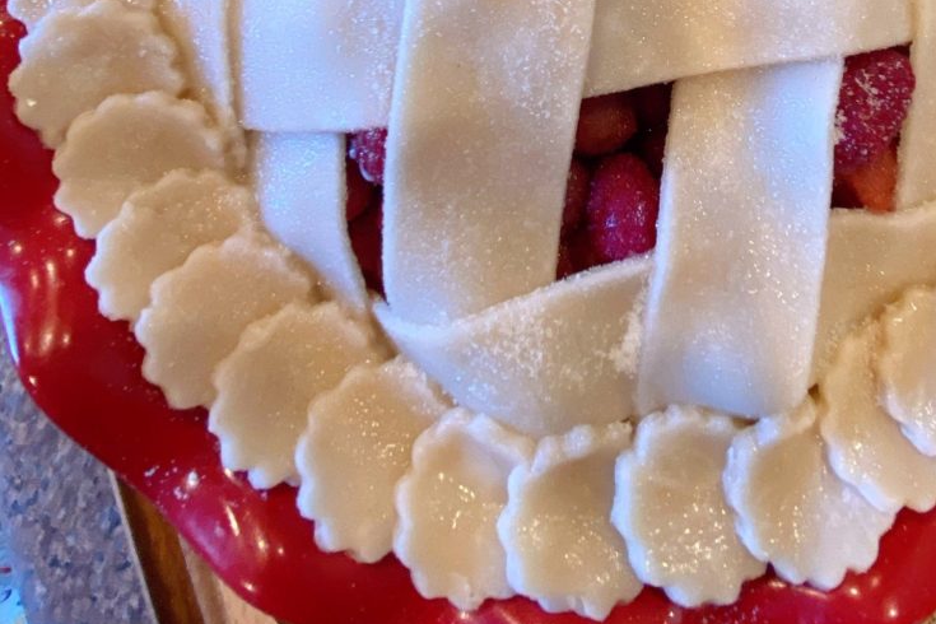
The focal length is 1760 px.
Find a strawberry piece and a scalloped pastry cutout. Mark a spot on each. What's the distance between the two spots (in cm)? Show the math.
Strawberry piece: pixel (871, 106), depth ~ 39.4 cm
Scalloped pastry cutout: pixel (363, 453), depth ~ 39.5 cm
Difference across the image ~ 13.8 cm
Depth difference = 39.5 - 39.4 = 0.1 cm
Straight-line distance = sqrt(difference across the image**2 + depth difference**2) = sqrt(13.8**2 + 0.1**2) = 13.8 cm
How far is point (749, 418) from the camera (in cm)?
39.9
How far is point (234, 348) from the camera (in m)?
0.400
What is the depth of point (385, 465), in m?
0.396
